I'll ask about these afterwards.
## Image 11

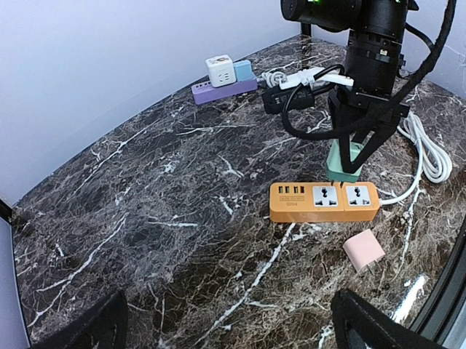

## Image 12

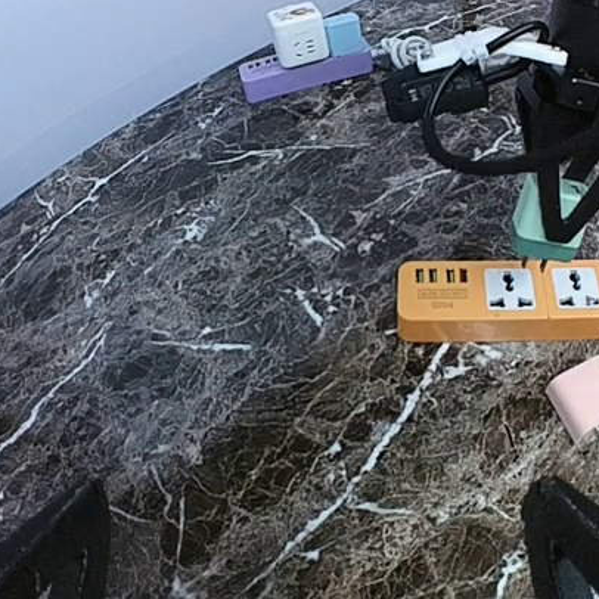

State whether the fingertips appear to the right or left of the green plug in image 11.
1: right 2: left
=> 2: left
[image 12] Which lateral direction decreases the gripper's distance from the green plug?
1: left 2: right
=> 2: right
